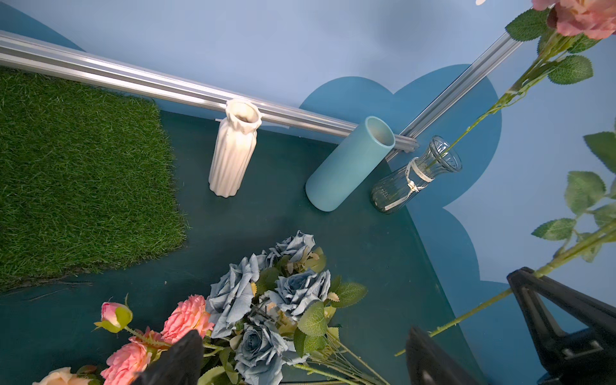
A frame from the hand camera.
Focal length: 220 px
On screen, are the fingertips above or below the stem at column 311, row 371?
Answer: Above
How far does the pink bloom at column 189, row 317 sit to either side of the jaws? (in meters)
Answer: 0.141 left
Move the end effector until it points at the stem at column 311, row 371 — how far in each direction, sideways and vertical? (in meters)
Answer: 0.013 right / 0.294 down
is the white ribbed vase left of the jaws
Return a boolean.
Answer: True
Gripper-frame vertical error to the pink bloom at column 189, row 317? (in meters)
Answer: 0.144 down
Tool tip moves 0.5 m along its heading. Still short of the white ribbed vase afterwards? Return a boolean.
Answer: False
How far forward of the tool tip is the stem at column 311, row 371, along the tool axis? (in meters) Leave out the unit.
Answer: 0.141
